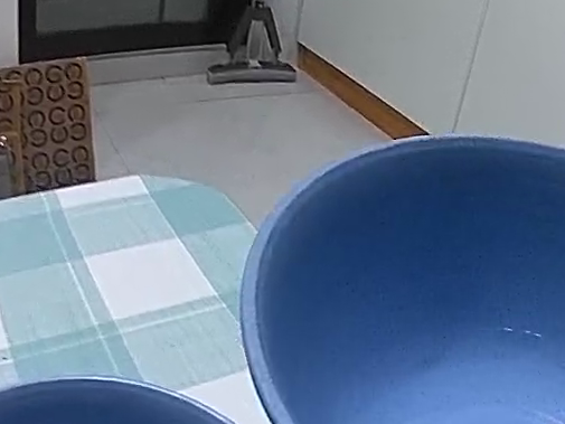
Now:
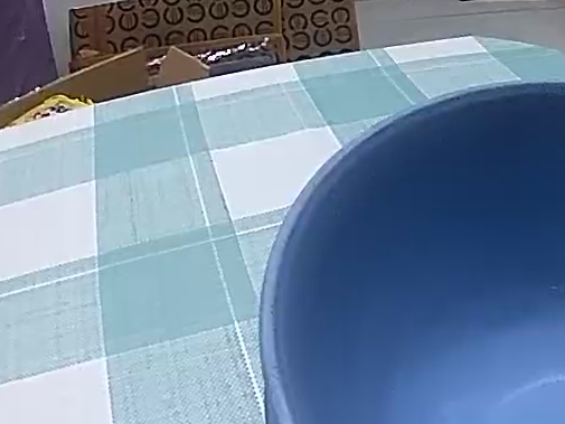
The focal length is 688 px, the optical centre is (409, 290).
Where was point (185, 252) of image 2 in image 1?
out of view
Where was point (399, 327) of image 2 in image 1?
out of view
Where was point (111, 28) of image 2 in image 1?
out of view
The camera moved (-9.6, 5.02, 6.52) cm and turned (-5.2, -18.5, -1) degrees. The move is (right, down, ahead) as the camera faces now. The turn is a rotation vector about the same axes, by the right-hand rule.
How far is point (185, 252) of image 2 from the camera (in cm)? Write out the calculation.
In image 1: out of view, so can't triangulate
Depth by eye ≈ 33.4 cm
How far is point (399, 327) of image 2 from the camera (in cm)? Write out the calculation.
In image 1: out of view, so can't triangulate
Depth by eye ≈ 19.8 cm
